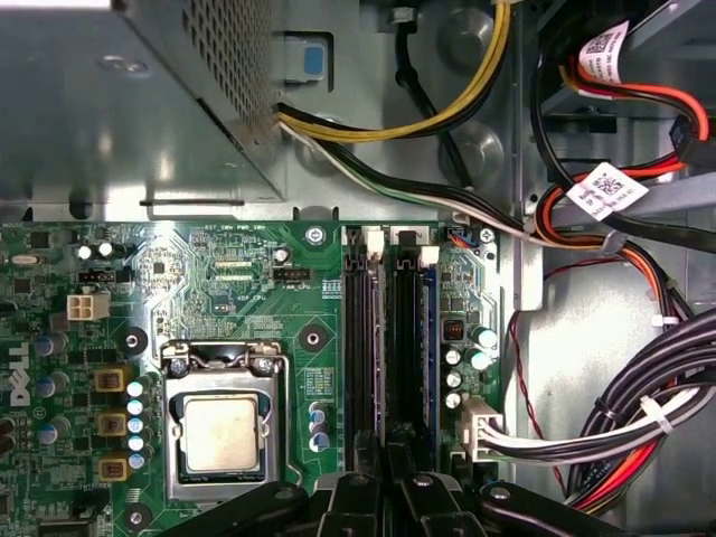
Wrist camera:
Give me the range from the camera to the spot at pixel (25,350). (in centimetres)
approx. 18.1 cm

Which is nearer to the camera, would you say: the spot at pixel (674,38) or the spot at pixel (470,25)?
the spot at pixel (674,38)

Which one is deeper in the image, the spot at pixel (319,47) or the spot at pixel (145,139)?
the spot at pixel (319,47)

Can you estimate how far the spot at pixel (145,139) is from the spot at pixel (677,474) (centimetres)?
approx. 27.0 cm

